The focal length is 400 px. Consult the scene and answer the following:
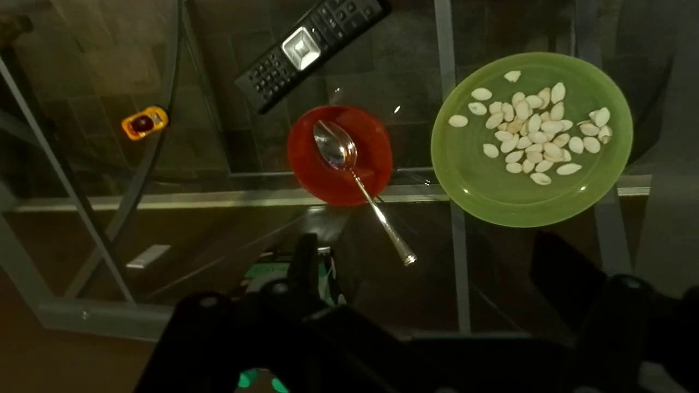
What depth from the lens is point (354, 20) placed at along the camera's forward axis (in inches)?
15.78

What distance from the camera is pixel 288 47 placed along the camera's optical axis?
0.43 meters

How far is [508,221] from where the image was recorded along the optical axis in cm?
44.6

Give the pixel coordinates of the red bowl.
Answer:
(302, 168)

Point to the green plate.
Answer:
(469, 188)

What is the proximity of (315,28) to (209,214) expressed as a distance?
3.925 feet

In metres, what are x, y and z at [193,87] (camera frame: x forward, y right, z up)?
(1.340, -0.531, 0.377)

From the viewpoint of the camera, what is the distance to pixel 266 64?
0.45 metres

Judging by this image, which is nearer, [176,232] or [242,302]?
[242,302]

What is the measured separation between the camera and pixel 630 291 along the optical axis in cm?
11.1

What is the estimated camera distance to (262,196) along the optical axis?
148.8 cm

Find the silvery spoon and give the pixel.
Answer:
(386, 222)

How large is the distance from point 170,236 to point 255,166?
37.7 cm

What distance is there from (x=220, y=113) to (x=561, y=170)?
3.908 feet

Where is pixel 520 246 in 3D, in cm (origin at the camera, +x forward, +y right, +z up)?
(91.5, 38.2, -10.7)

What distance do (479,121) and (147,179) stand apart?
93.7cm

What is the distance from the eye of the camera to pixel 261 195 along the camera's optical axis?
1486mm

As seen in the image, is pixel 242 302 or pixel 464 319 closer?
pixel 242 302

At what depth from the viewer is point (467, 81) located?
1.297 ft

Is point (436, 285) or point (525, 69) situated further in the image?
point (436, 285)
